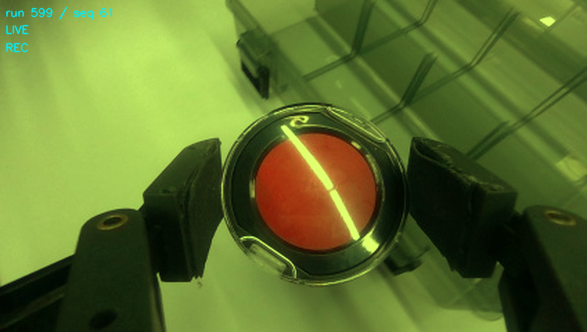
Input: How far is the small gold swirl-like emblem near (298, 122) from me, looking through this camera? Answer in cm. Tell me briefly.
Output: Maybe 9.6 cm.
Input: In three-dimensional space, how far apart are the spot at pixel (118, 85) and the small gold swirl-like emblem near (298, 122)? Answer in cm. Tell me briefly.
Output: approx 14.9 cm
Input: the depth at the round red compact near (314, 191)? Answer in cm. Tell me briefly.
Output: 9.0 cm or so.
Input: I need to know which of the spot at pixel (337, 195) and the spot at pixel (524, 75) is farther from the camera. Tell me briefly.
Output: I'd go with the spot at pixel (524, 75).
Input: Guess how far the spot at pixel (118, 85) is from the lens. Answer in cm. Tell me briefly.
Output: Approximately 18.8 cm.
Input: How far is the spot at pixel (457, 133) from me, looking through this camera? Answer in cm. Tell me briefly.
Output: 15.9 cm from the camera.
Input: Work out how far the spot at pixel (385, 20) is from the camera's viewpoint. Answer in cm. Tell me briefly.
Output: 16.3 cm from the camera.
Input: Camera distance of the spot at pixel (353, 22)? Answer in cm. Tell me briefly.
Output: Its depth is about 18.6 cm.
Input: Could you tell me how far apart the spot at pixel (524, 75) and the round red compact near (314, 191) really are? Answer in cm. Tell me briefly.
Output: Approximately 17.0 cm.
